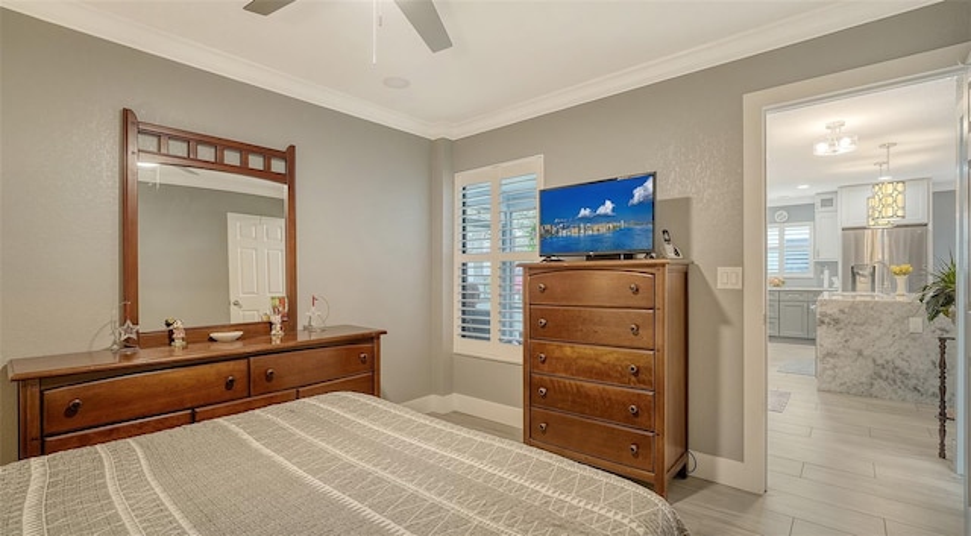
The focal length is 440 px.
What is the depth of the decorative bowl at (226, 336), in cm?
268.8
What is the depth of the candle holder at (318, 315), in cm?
320.0
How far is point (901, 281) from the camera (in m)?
4.684
